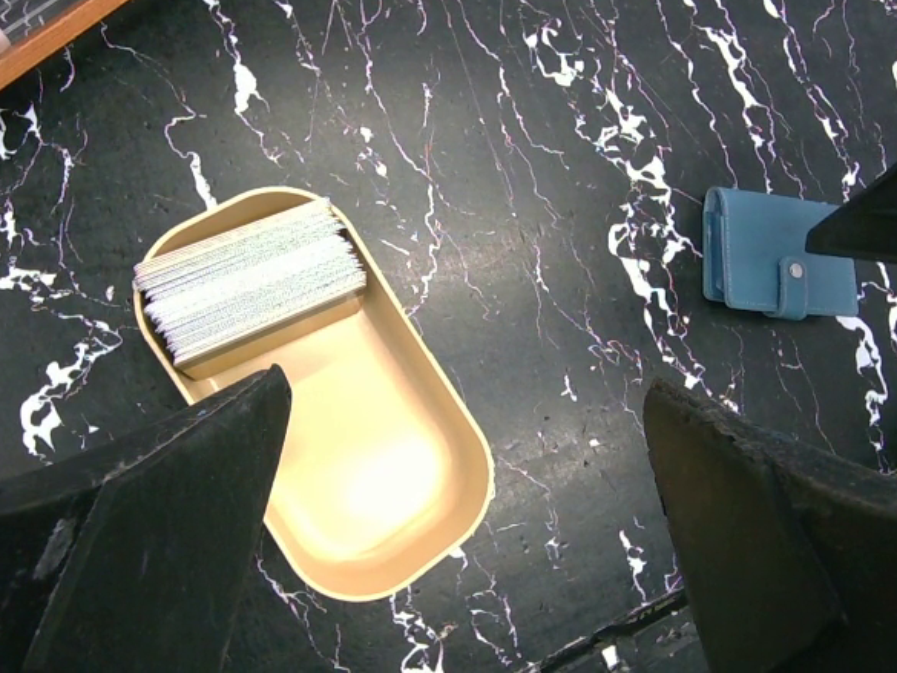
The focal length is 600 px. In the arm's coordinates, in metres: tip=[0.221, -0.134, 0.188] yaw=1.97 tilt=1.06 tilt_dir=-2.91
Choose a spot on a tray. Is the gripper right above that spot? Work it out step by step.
Tray: at (381, 489)
Going straight down, the gripper lands at: (372, 396)
Gap right in the image ~ 0.005 m
Gap up in the image ~ -0.047 m
Image right, in the arm's axes = (cos(yaw), sin(yaw)) = (cos(1.97), sin(1.97)) = (-0.389, 0.921)
Image up, in the arm's axes = (-sin(yaw), cos(yaw)) = (-0.921, -0.389)
Move = gap right * image right + gap up * image up = 0.005 * (-0.389, 0.921) + (-0.047) * (-0.921, -0.389) = (0.041, 0.023) m
Goal = tip + move = (0.221, -0.134) + (0.041, 0.023) = (0.262, -0.111) m
Length of the move = sqrt(0.041**2 + 0.023**2) = 0.047 m
Lined up (within 0.02 m)? 0.047 >= 0.02, so no
